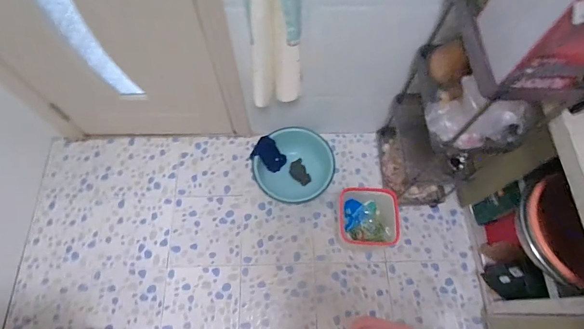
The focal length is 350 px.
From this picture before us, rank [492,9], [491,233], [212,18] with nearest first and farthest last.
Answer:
[492,9]
[212,18]
[491,233]

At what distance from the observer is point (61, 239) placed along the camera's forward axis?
1471 millimetres

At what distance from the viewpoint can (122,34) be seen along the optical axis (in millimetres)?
1090

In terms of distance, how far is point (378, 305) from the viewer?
54.70 inches

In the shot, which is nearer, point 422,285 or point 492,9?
point 492,9

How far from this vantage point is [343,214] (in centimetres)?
131.6

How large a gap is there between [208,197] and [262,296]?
48.3cm

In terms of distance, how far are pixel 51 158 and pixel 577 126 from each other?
1945 mm

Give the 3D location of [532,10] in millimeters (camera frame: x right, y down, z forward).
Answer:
(431, -276, 625)

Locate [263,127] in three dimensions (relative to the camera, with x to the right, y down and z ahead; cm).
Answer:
(-12.7, -16.9, 157.7)

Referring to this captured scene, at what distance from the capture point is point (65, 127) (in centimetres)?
155.4

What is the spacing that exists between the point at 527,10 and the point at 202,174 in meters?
1.313

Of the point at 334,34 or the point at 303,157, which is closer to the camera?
the point at 334,34

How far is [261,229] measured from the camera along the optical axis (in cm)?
150.3

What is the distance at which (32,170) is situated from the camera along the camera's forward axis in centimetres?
163.9

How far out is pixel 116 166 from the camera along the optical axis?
1.605 meters

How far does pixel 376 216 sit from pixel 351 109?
0.479 metres

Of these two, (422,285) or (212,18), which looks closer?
(212,18)

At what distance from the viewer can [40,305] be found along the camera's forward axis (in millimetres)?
1376

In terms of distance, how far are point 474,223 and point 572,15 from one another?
1010 mm

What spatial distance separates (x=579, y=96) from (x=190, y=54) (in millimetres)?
1072

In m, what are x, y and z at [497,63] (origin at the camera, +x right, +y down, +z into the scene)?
(0.439, -0.214, 0.745)

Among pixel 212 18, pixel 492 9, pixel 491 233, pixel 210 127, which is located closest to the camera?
pixel 492 9
